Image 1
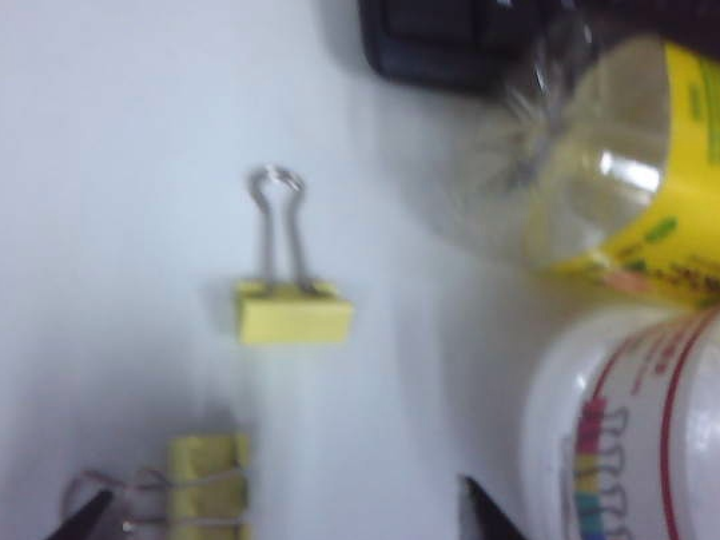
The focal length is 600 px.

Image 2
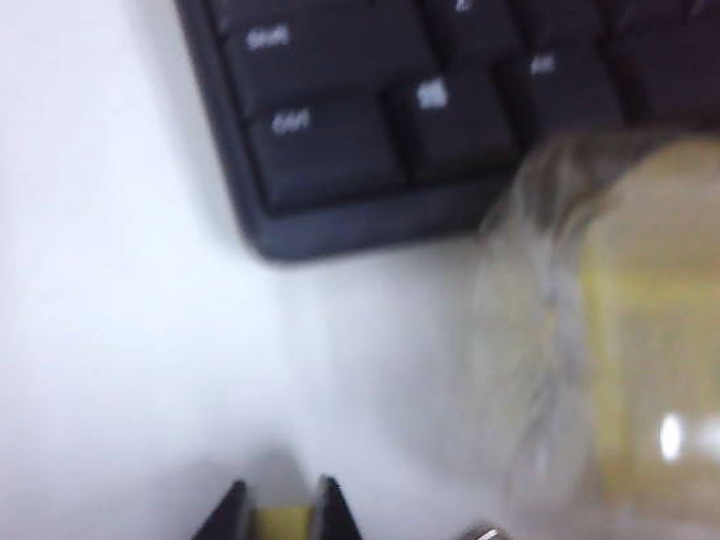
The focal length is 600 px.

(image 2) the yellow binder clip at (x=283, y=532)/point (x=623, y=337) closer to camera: Point (x=623, y=337)
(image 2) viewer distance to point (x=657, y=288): 7 cm
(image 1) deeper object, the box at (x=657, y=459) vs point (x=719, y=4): Point (x=719, y=4)
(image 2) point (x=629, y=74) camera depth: 12 cm
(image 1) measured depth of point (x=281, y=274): 15 cm
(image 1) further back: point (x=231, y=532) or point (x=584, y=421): Point (x=584, y=421)
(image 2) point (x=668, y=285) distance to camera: 7 cm
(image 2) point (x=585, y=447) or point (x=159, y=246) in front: Point (x=585, y=447)
